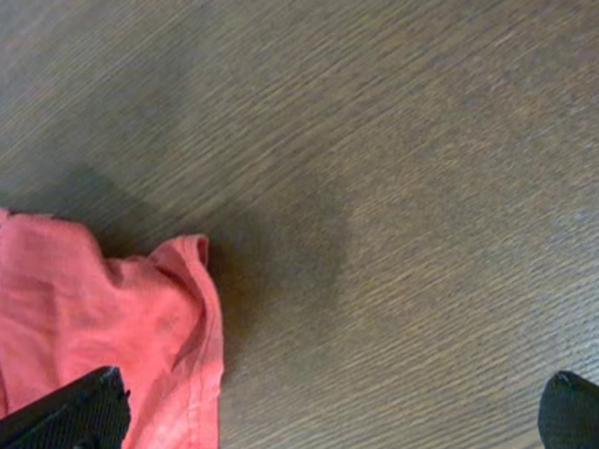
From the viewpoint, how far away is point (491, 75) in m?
0.181

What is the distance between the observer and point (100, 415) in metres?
0.087

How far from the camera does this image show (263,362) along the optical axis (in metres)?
0.207

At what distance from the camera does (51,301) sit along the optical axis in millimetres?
222

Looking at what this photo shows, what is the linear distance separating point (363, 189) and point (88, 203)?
151mm

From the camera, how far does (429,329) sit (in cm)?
18.3

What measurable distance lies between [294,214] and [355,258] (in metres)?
0.035

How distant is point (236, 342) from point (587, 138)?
0.175m

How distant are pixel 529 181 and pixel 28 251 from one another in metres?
0.233

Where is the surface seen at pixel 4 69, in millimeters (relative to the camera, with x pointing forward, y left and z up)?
(276, 174, 92)

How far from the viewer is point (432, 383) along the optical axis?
0.593 ft

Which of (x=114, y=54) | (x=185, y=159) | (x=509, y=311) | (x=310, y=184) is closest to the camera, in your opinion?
(x=509, y=311)

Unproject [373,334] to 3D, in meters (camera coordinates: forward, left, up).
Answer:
(0.191, -0.032, -0.048)

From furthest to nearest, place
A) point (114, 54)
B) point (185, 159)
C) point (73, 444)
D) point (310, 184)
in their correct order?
point (114, 54), point (185, 159), point (310, 184), point (73, 444)

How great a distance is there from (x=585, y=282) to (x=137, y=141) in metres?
0.220

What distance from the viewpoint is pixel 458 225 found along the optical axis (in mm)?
182

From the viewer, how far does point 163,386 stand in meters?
0.213

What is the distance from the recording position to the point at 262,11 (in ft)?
0.722

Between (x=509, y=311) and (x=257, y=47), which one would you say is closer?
(x=509, y=311)

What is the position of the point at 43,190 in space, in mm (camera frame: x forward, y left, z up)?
(260, 143, 19)

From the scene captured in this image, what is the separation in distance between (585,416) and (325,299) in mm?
130

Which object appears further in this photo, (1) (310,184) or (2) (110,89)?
(2) (110,89)

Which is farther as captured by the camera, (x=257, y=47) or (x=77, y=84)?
(x=77, y=84)
